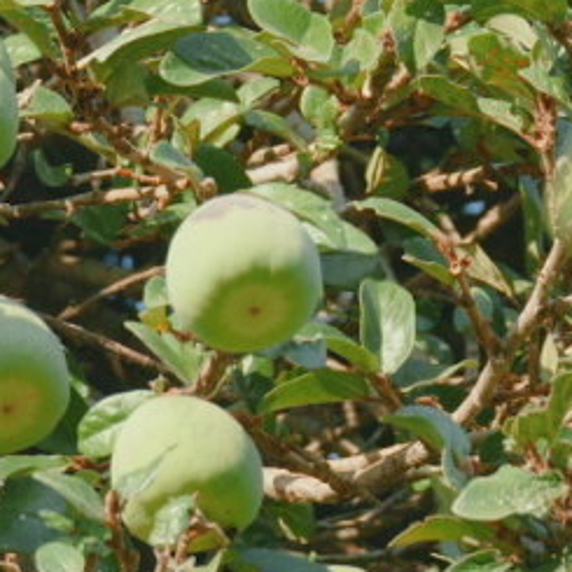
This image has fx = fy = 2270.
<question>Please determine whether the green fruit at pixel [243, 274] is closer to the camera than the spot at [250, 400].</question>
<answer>yes</answer>
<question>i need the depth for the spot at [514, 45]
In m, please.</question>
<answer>~0.810m</answer>
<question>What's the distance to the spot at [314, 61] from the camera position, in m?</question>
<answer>~0.844m</answer>
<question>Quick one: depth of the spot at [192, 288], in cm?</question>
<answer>~73.6cm</answer>
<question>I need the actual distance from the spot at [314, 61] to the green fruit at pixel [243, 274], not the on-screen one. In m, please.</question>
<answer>~0.141m</answer>
